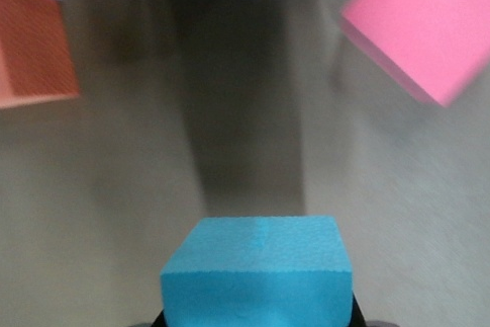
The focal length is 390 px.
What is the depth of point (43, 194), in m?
0.265
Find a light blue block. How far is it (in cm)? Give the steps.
Location: (256, 289)
Endpoints: (164, 306), (351, 306)
Size in the image = 351 − 164 = 187 px
Physical size ≈ 5.8 cm
Depth = focal length × physical size / size in the image = 390 × 5.8 / 187 = 12.1 cm
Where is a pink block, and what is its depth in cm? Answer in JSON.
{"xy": [447, 0], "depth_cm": 16.0}
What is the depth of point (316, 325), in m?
0.120
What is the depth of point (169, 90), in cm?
24.2
